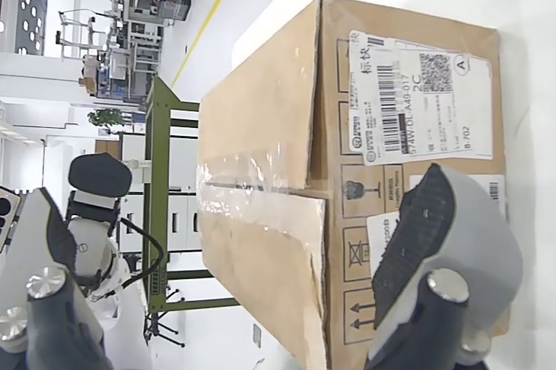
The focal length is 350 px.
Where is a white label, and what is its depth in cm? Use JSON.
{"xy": [419, 102], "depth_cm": 22.6}
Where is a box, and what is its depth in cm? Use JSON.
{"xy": [312, 150], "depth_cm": 22.0}
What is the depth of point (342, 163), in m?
0.205
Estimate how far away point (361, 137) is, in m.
0.210
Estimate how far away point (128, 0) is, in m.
4.237
